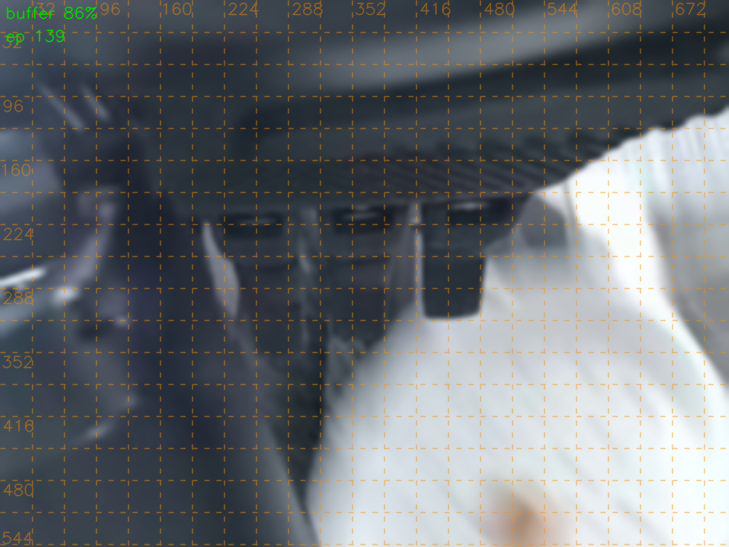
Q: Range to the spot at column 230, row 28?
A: Around 5.1cm.
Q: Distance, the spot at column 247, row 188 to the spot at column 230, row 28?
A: Around 2.0cm.
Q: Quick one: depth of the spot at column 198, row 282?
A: Around 6.7cm.
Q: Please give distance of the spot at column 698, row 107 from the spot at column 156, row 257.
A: Around 4.3cm.
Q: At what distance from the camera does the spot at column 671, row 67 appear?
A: Around 5.6cm.
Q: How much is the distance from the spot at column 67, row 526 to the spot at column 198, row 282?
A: Around 2.5cm.
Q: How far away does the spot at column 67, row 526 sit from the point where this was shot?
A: Around 5.9cm.
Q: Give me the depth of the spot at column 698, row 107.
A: Around 6.2cm.
